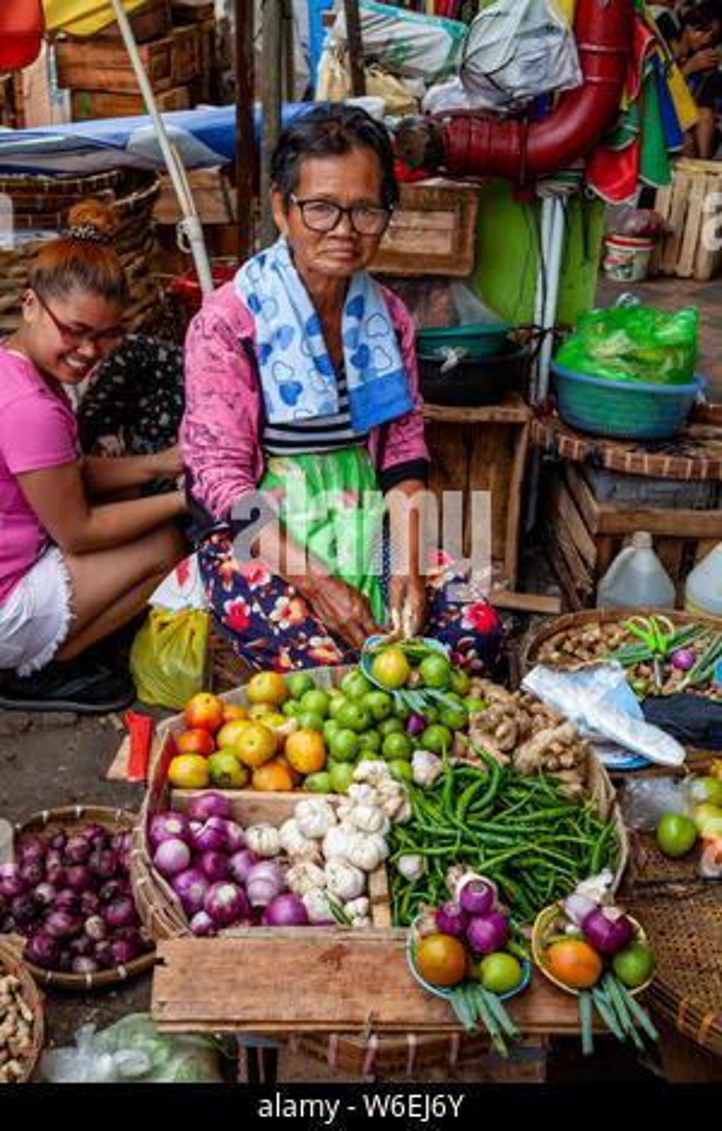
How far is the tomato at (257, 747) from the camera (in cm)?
207.8
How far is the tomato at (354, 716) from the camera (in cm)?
212.7
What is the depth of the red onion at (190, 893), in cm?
182.4
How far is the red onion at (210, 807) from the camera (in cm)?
197.0
